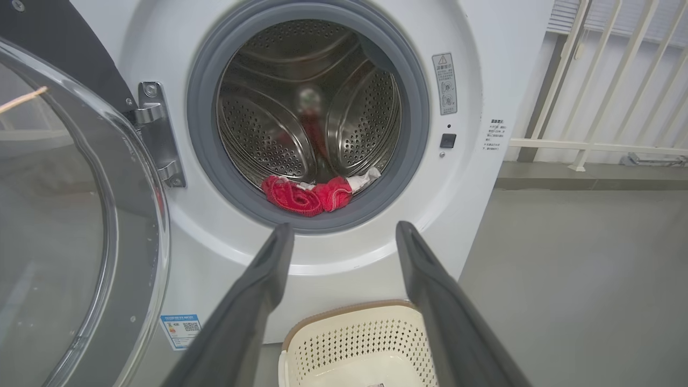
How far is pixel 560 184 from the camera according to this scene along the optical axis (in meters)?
1.450

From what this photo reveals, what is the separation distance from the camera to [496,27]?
1.041 ft

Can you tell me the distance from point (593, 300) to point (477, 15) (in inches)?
35.97

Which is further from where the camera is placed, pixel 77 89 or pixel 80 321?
pixel 80 321

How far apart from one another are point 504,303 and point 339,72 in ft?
2.558

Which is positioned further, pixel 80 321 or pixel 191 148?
pixel 191 148

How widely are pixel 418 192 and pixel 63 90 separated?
1.389 ft

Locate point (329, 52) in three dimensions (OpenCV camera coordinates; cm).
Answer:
(-3.9, -37.3, 61.9)

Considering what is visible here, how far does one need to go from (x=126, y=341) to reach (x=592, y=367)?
2.950ft

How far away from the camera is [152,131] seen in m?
0.324

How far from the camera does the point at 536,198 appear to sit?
53.73 inches

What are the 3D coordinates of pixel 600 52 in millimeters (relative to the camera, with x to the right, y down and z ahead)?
(1288, -792, 1249)

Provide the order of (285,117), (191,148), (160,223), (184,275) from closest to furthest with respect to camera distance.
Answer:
(160,223) → (191,148) → (184,275) → (285,117)

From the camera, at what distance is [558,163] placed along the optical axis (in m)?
1.643

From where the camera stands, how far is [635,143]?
1487mm

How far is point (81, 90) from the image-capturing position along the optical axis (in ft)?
0.526

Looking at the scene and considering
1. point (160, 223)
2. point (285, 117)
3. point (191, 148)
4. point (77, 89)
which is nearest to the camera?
point (77, 89)

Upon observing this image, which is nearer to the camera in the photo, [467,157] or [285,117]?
[467,157]

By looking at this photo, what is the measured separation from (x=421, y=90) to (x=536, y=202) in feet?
4.328

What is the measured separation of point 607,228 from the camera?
1.133m

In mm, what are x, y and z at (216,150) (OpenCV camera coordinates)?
(-184, -81, 366)

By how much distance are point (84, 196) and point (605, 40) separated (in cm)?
199.7

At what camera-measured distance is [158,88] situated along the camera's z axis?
1.021ft
